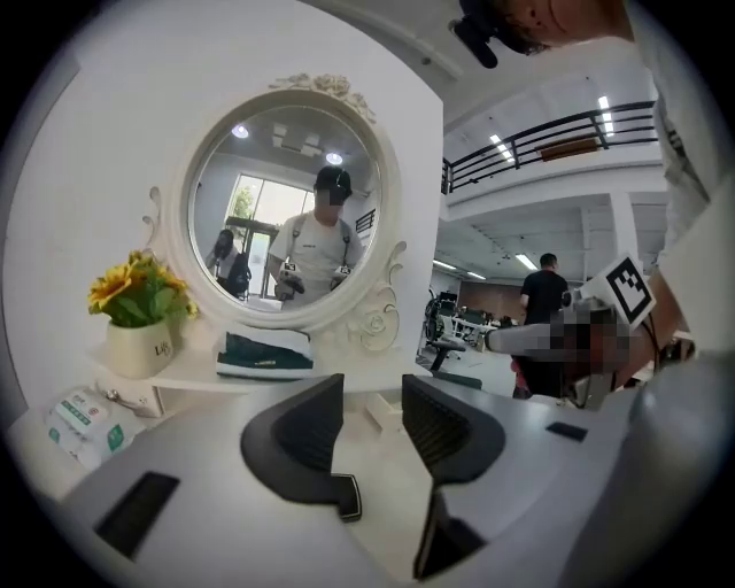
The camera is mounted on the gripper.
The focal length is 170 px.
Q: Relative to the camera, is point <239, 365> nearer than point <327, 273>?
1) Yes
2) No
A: 1) Yes
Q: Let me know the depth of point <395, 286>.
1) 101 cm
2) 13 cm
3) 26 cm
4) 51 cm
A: 4) 51 cm
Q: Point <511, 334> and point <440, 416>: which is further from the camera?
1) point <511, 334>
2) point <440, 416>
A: 1) point <511, 334>
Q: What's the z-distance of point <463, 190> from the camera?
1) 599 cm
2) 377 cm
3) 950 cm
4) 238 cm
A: 4) 238 cm
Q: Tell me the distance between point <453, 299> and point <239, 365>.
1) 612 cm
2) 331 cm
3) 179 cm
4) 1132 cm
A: 1) 612 cm
